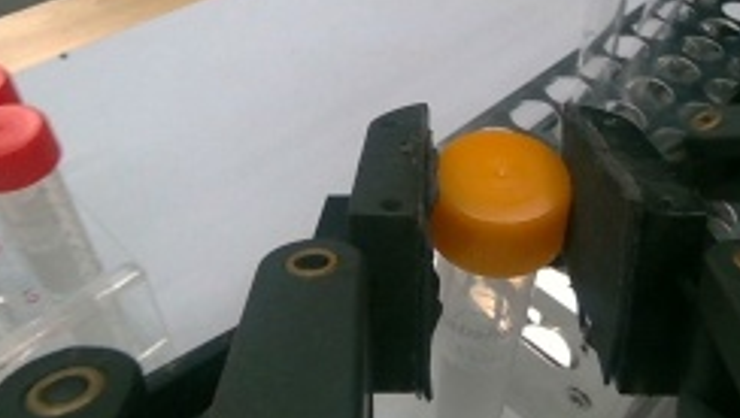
need distance the orange cap seen at (x=504, y=201) to the surface at (x=538, y=207)
(in m) 0.005 metres
Depth estimate for the orange cap seen at (x=504, y=201), please. (in m) 0.097 metres
What depth would a depth sensor at the camera report for the surface at (x=198, y=128), in m? 0.350 metres
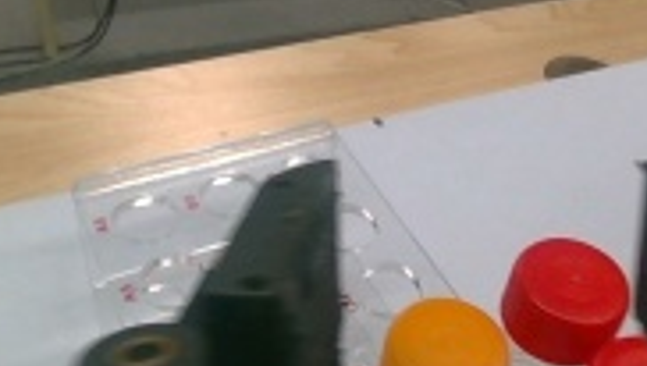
need distance the surface at (x=599, y=5) to the surface at (x=360, y=23)
(in m) 1.286 metres
Depth estimate for the surface at (x=506, y=151), please. (in m) 0.354 metres
What depth would a depth sensor at the camera report for the surface at (x=360, y=23), in m? 1.770 metres
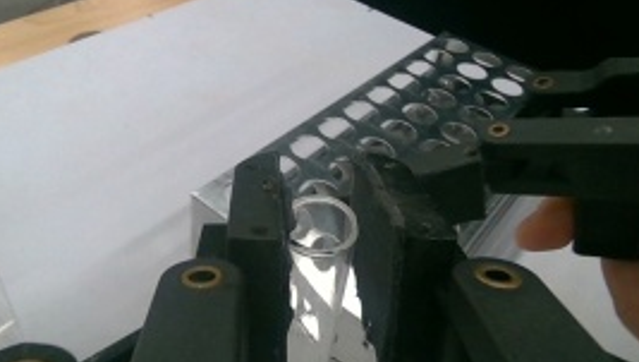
need distance the surface at (x=218, y=344) to the surface at (x=405, y=116)
(in m) 0.244 metres
Depth estimate for the surface at (x=398, y=248), please. (in m) 0.083 metres
What depth would a depth sensor at the camera report for the surface at (x=570, y=293), in m? 0.315 metres
